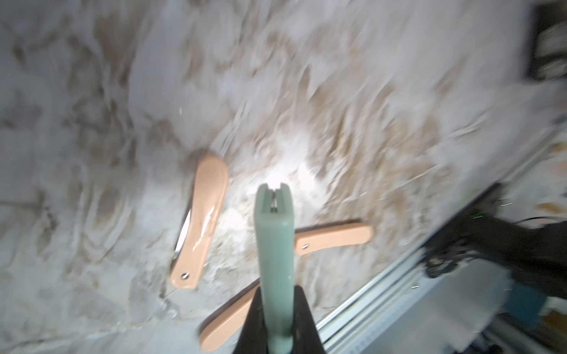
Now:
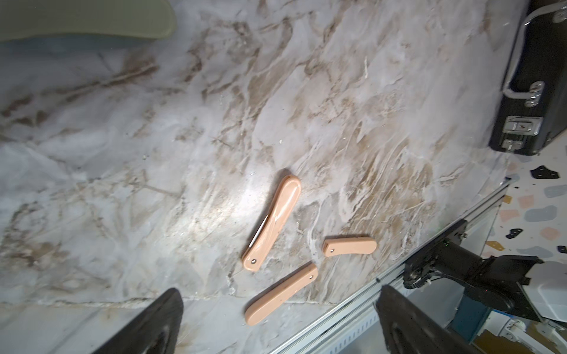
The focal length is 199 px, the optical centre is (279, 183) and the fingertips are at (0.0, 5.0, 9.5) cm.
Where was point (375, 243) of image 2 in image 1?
[369, 229]
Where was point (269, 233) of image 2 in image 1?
[196, 238]
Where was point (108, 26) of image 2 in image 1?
out of view
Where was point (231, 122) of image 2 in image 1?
[85, 91]
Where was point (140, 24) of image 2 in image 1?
out of view
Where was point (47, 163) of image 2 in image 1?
out of view
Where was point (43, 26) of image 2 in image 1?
out of view
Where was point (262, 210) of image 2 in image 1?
[182, 209]
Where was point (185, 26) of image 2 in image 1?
out of view
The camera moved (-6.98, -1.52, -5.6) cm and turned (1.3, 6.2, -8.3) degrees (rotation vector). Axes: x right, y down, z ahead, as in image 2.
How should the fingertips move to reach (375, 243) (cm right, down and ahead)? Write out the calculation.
In image 1: (369, 229)
Lens distortion: small
Corrected for the turn = (369, 229) rotated by (-1.3, -6.2, 8.3) degrees = (337, 242)
Parallax in x = 337 − 375 = -38 px
Pixels from centre = 337 − 279 = 58 px
Depth = (focal length × move right − pixels from centre × move ahead) / parallax = (199 × (-6.98) − 58 × (-5.6)) / (-38) = (-1389.02 − (-324.8)) / (-38) = -1064.22 / (-38) = 28.0 cm
Right of the camera ≈ 13.4 cm
Down from the camera ≈ 7.8 cm
Offset = (right, down, depth) − fingertips = (13.4, 7.8, 28.0) − (0.0, 5.0, 9.5) = (13.4, 2.8, 18.5) cm
If I closed now, would that point be between the fingertips? no
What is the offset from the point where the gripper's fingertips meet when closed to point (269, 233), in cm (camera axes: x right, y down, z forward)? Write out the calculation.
In image 1: (196, 238)
Lens distortion: small
Corrected for the turn = (196, 238) rotated by (-1.3, -6.2, 8.3) degrees = (161, 231)
Parallax in x = 161 − 269 = -108 px
Pixels from centre = 161 − 279 = -118 px
Depth = (focal length × move right − pixels from centre × move ahead) / parallax = (199 × (-6.98) − (-118) × (-5.6)) / (-108) = (-1389.02 − 660.8) / (-108) = -2049.82 / (-108) = 19.0 cm
Right of the camera ≈ -1.0 cm
Down from the camera ≈ 4.5 cm
Offset = (right, down, depth) − fingertips = (-1.0, 4.5, 19.0) − (0.0, 5.0, 9.5) = (-1.0, -0.5, 9.5) cm
If I closed now, would that point be between the fingertips? no
